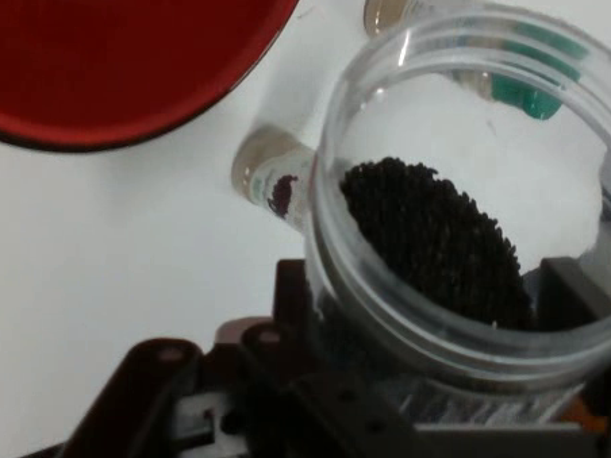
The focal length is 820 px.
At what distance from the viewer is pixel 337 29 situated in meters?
0.392

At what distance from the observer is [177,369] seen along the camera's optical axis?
0.438 feet

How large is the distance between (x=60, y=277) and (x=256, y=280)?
121 mm

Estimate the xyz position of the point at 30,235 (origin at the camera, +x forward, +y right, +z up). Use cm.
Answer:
(32.1, -10.8, -0.3)

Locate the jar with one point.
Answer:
(498, 215)

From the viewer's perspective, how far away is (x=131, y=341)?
1.276 ft

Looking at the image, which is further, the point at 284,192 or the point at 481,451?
the point at 284,192

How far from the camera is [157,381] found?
5.08 inches

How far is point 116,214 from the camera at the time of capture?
0.347 meters

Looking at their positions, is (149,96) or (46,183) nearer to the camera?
(149,96)

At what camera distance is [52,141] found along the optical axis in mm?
233

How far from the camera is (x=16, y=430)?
36.3 centimetres

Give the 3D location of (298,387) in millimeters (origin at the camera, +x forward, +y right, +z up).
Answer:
(118, -1, -23)

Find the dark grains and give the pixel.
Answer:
[437, 238]

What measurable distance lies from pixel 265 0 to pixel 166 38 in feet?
0.117

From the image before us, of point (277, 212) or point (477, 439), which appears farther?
point (277, 212)

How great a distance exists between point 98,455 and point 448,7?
0.307 metres

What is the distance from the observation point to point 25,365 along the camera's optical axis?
0.349 meters

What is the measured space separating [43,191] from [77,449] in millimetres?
222
